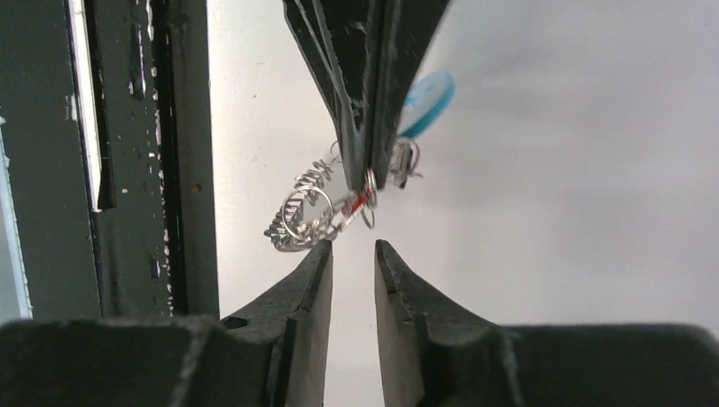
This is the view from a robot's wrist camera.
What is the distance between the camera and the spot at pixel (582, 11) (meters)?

About 0.312 m

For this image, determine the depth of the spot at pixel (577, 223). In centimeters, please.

About 35.4 cm

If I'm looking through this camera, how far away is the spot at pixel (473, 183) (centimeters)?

About 33.7 cm

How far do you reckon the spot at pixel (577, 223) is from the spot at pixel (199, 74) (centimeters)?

About 35.9 cm

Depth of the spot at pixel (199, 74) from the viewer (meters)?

About 0.310 m

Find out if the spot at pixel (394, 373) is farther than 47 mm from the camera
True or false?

True

